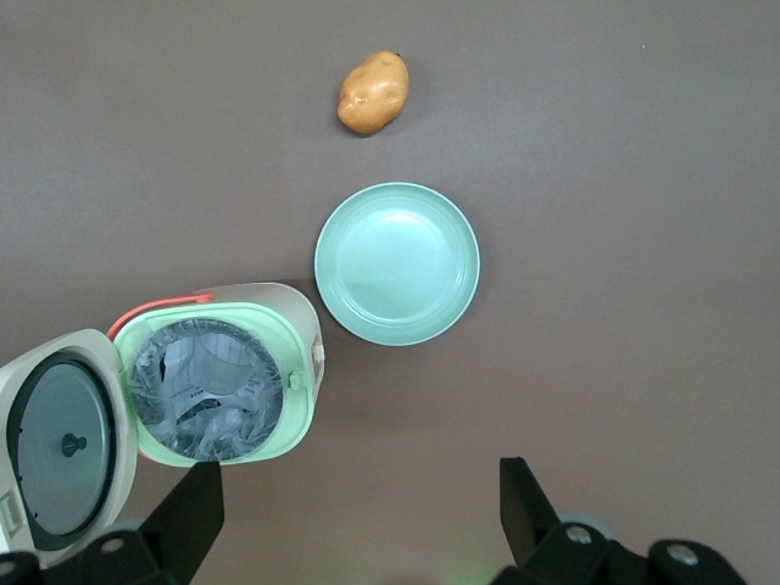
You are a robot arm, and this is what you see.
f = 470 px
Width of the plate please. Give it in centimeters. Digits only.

20.2

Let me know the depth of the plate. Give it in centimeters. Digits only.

59.0

